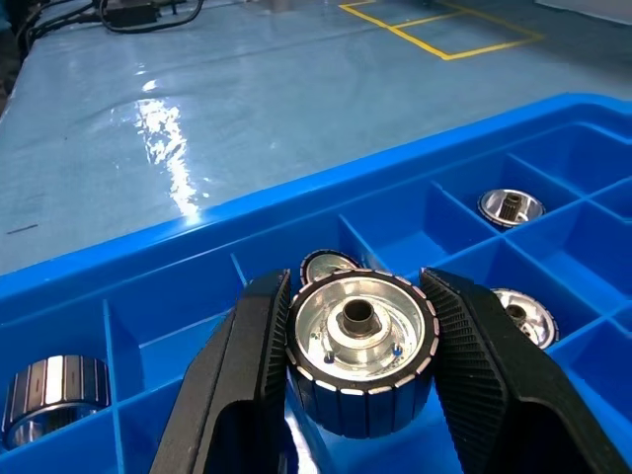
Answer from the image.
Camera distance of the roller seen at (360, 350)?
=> Close to 7.9 cm.
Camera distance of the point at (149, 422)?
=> Close to 13.6 cm.
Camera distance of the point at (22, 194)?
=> Close to 32.0 cm.
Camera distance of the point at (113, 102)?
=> Close to 45.6 cm.
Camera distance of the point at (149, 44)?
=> Close to 60.6 cm.
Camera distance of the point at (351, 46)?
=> Close to 55.9 cm.
